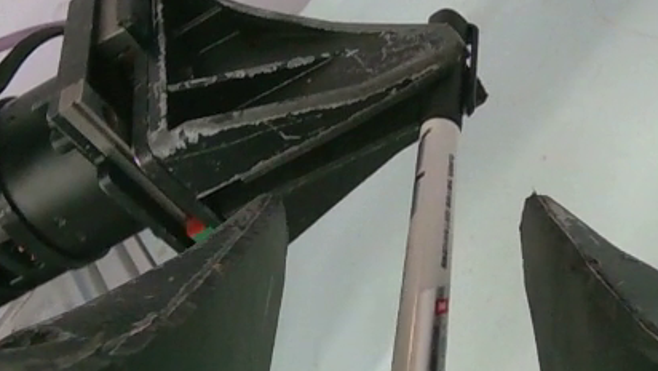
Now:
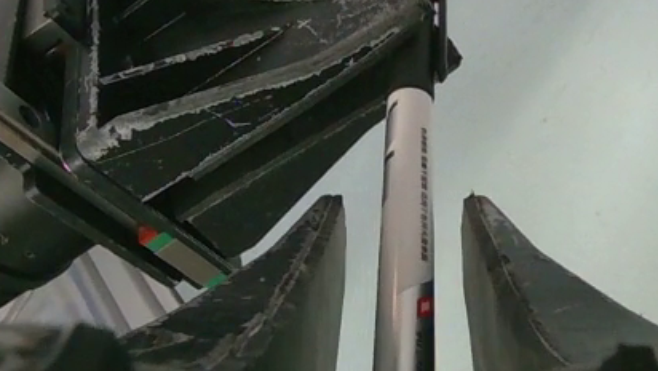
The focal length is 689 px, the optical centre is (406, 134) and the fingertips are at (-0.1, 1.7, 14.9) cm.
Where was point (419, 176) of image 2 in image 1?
[444, 196]
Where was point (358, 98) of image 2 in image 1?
[395, 123]
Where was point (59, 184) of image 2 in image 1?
[126, 177]
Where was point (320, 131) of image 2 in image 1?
[358, 149]
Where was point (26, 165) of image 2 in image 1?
[100, 157]
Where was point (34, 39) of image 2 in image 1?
[107, 44]
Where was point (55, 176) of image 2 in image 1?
[123, 169]
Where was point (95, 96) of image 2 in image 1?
[164, 101]
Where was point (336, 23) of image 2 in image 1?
[381, 55]
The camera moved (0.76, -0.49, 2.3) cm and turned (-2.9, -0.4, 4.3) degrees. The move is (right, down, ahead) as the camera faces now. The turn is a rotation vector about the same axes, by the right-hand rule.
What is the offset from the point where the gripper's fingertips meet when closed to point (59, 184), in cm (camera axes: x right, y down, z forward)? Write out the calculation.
Match in image 1: (126, 177)
Lens distortion: small
Corrected for the turn = (126, 177) rotated by (2.9, 0.4, -4.3) degrees = (135, 163)
Shift in x = 135 - 59 = 76 px
Pixels from centre = 135 - 406 = -271 px
Depth = (focal length · move right - pixels from centre · move ahead) / shift = (689 · 0.76 - (-271) · 2.3) / 76 = (523.64 - (-623.3)) / 76 = 1146.94 / 76 = 15.1 cm
Right of the camera = (x - centre x) · depth / focal length = (59 - 406) · 15.1 / 689 = -7.6 cm
Down from the camera = (y - centre y) · depth / focal length = (184 - 134) · 15.1 / 689 = 1.1 cm
Offset = (right, down, depth) - fingertips = (-7.6, 1.1, 15.1) - (-0.1, 1.7, 14.9) = (-7.5, -0.6, 0.2) cm
Between the fingers? no
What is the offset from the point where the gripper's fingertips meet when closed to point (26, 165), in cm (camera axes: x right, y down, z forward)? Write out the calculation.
Match in image 1: (100, 157)
Lens distortion: small
Corrected for the turn = (100, 157) rotated by (2.9, 0.4, -4.3) degrees = (107, 145)
Shift in x = 107 - 26 = 81 px
Pixels from centre = 107 - 406 = -299 px
Depth = (focal length · move right - pixels from centre · move ahead) / shift = (689 · 0.76 - (-299) · 2.3) / 81 = (523.64 - (-687.7)) / 81 = 1211.34 / 81 = 15.0 cm
Right of the camera = (x - centre x) · depth / focal length = (26 - 406) · 15.0 / 689 = -8.3 cm
Down from the camera = (y - centre y) · depth / focal length = (165 - 134) · 15.0 / 689 = 0.7 cm
Offset = (right, down, depth) - fingertips = (-8.3, 0.7, 15.0) - (-0.1, 1.7, 14.9) = (-8.2, -1.0, 0.1) cm
Between the fingers? no
